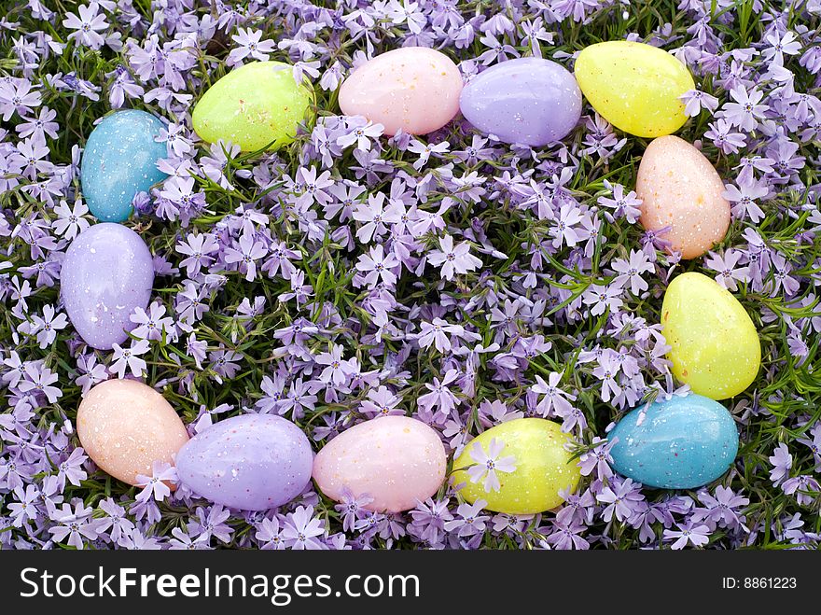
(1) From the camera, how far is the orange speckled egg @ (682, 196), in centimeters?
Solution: I'd estimate 58.9 centimeters.
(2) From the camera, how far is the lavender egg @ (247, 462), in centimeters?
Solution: I'd estimate 55.9 centimeters.
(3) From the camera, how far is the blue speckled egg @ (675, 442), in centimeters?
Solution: I'd estimate 56.7 centimeters.
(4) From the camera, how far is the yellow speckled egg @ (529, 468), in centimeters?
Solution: I'd estimate 57.1 centimeters.
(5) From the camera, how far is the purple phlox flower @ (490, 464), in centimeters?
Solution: I'd estimate 56.6 centimeters.
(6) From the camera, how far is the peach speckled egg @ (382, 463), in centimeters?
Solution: I'd estimate 56.4 centimeters.
